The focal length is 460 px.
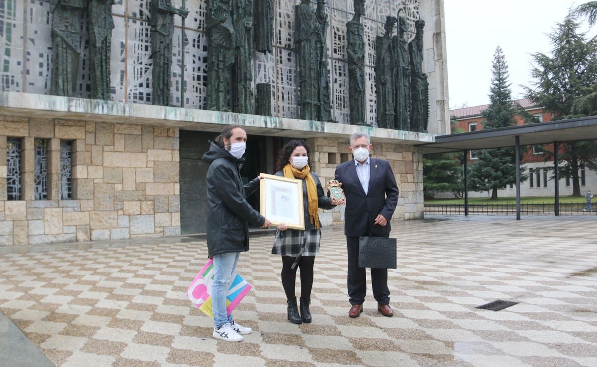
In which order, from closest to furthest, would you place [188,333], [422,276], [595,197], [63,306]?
[188,333] < [63,306] < [422,276] < [595,197]

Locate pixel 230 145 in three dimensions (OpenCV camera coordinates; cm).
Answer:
(-56, -31, 379)

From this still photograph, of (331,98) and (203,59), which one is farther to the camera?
(331,98)

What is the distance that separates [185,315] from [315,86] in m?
11.0

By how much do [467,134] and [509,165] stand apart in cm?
1820

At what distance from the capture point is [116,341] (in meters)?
3.64

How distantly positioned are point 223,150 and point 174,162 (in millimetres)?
9073

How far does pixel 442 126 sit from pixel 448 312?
1564 cm

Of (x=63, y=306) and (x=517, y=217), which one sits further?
(x=517, y=217)

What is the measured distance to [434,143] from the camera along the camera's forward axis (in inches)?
715

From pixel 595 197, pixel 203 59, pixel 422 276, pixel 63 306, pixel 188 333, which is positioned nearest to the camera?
pixel 188 333

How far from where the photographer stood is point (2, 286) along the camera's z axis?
577cm

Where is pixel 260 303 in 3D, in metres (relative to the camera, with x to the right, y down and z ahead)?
(-0.40, 1.27, 4.89)

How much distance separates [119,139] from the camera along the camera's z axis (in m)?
11.6

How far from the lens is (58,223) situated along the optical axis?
35.0 feet

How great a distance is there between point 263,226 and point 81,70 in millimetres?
9325

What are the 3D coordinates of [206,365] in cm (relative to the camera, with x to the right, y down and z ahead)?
(-63, 123, 313)

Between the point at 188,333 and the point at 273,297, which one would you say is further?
the point at 273,297

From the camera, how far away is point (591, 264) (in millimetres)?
7035

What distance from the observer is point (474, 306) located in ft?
15.3

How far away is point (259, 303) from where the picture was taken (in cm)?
489

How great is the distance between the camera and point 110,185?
11.4 m

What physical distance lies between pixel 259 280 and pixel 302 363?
298 centimetres
